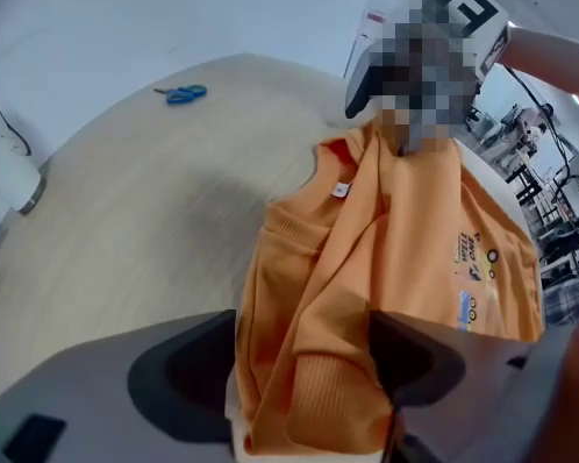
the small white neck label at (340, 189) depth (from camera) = 0.161 metres
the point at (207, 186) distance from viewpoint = 0.157 metres
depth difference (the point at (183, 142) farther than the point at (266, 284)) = 0.072 metres
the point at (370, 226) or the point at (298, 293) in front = The point at (298, 293)
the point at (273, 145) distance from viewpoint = 0.196 metres
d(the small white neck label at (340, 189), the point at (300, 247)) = 0.079 metres
